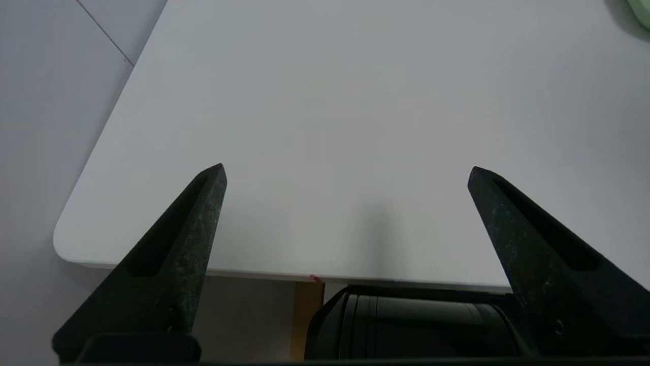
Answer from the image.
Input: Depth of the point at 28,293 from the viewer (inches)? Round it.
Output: about 9 inches
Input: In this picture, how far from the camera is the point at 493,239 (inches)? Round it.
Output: about 4 inches
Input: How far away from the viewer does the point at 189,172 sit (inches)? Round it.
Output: about 10 inches
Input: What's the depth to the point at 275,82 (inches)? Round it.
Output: about 11 inches
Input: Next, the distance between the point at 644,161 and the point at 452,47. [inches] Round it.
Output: about 6 inches
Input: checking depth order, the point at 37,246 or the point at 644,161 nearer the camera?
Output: the point at 644,161
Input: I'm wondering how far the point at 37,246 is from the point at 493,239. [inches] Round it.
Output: about 12 inches
